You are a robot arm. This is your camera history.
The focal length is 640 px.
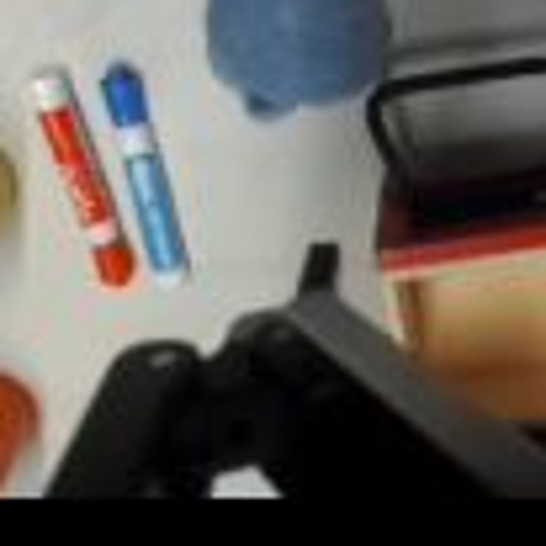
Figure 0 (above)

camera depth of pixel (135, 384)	10.4 cm
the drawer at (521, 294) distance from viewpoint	35.7 cm
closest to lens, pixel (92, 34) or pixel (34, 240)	pixel (92, 34)
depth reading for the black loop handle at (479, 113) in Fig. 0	31.7 cm
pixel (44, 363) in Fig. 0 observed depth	44.0 cm
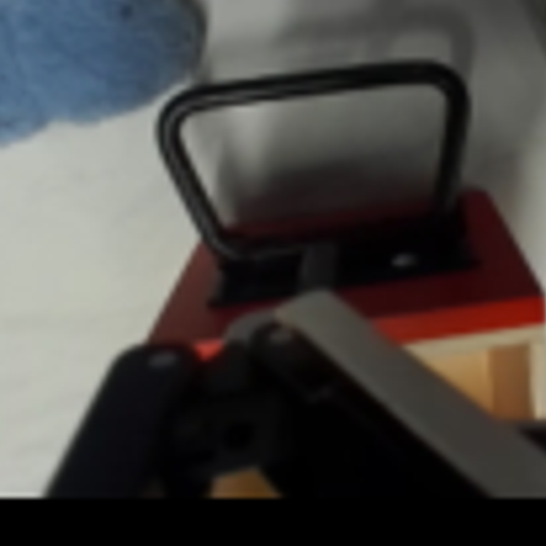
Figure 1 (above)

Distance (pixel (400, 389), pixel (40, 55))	15.0 cm
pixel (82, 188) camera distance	26.6 cm
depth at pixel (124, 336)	30.4 cm
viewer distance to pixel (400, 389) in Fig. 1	8.9 cm
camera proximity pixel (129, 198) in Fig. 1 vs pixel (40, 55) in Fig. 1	pixel (40, 55) in Fig. 1
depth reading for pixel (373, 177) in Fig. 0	34.5 cm
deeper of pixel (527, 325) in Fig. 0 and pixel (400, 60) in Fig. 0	pixel (527, 325) in Fig. 0
